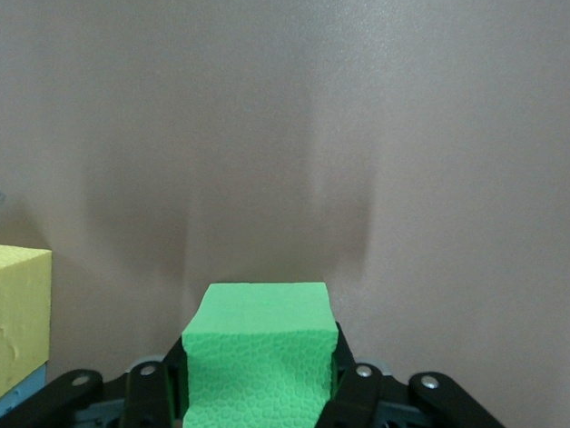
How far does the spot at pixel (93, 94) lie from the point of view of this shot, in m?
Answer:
That's 0.173 m.
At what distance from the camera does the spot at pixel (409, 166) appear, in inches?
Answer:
About 6.9 in.
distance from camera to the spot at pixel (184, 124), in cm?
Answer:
Approximately 17.5 cm.
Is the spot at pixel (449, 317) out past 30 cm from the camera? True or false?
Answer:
false
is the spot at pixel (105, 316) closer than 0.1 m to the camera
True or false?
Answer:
false
